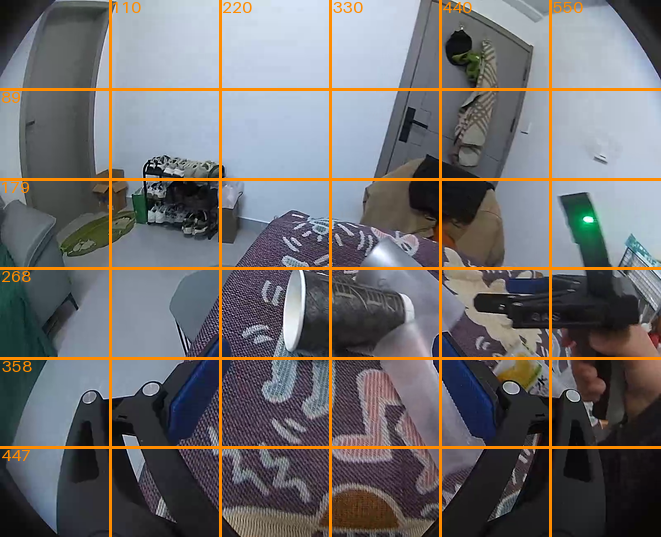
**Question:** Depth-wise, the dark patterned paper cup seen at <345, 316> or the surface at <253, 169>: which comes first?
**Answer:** The dark patterned paper cup seen at <345, 316>.

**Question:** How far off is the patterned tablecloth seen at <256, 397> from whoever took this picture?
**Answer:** About 0.7ft.

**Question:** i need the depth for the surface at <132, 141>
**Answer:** About 4.8ft.

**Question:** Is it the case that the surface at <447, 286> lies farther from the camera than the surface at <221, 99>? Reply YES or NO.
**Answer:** NO.

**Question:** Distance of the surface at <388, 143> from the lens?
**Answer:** About 4.8ft.

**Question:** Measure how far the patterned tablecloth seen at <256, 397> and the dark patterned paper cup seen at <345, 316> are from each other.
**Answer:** About 0.4ft.

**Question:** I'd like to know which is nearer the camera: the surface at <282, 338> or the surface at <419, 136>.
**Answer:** The surface at <282, 338>.

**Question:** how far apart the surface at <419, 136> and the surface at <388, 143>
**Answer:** About 0.7ft.

